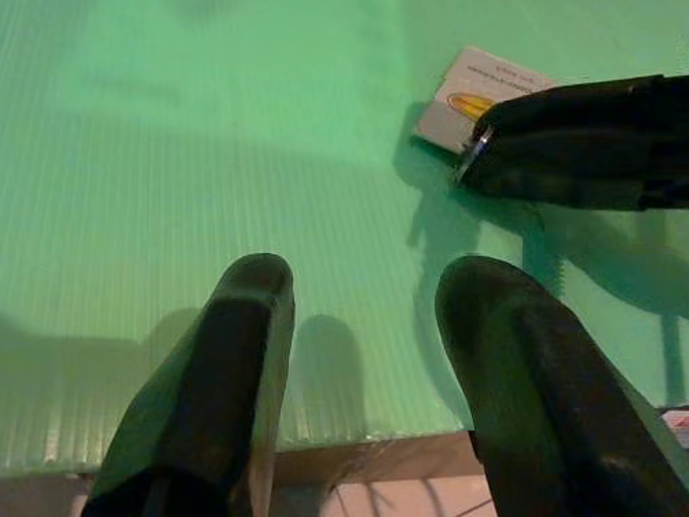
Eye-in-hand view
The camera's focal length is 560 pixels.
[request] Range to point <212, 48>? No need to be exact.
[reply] 195 mm
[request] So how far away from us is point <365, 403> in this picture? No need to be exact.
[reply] 143 mm
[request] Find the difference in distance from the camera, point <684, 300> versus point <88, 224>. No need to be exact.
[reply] 52 mm
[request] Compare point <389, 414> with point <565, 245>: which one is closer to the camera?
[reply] point <389, 414>
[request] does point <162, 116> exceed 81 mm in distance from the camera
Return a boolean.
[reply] true
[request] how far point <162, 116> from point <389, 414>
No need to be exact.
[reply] 111 mm
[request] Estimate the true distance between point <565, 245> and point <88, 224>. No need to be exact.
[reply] 151 mm
